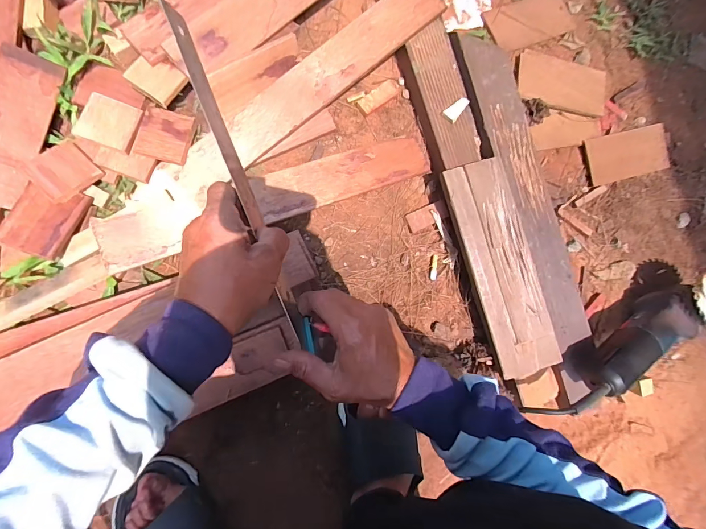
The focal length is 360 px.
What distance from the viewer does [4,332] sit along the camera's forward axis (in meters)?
0.44

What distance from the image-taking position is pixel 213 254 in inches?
9.23

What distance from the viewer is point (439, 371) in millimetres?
309

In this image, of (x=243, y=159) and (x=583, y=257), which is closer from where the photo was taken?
(x=243, y=159)

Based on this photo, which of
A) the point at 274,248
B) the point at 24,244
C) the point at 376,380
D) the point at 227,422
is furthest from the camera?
the point at 227,422

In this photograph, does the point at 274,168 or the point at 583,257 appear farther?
the point at 583,257

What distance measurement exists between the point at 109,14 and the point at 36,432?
56.1 centimetres

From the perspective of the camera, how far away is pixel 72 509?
0.17 meters

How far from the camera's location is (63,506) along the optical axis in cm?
16.5

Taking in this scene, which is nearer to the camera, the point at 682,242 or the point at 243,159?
the point at 243,159

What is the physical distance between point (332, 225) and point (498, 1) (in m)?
0.48

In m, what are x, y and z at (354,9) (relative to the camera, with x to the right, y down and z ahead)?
(0.002, -0.396, 0.558)

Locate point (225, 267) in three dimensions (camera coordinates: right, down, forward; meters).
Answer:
(-0.083, 0.002, 0.234)

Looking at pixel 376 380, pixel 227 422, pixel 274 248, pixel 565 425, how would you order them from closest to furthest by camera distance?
pixel 274 248 < pixel 376 380 < pixel 227 422 < pixel 565 425

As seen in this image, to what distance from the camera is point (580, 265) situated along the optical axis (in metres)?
0.59

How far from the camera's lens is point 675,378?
1.974ft

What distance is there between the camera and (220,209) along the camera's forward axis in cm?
24.6

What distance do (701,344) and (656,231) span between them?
0.641ft

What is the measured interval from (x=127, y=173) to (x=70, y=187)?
64mm

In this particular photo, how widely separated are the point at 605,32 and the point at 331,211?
57.8 cm

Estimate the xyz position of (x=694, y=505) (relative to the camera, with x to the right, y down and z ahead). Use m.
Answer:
(0.564, 0.398, 0.594)

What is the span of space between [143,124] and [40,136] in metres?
0.13

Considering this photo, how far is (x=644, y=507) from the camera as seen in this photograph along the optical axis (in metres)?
0.25
